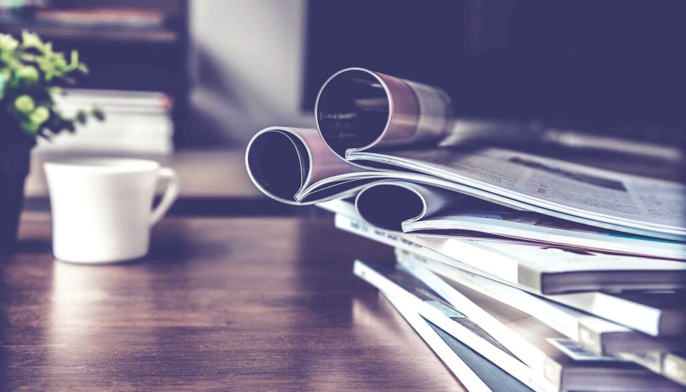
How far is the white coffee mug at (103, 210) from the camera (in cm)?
55.3
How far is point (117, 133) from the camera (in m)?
1.557
